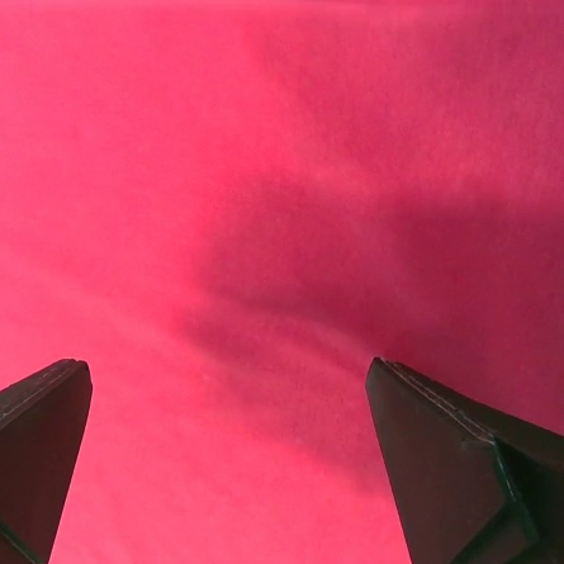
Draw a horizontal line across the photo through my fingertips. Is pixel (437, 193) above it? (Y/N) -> Y
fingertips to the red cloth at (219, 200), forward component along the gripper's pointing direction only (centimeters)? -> 4.9 cm
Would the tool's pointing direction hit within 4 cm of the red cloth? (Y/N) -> Y
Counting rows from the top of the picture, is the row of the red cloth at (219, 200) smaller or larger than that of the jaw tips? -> smaller
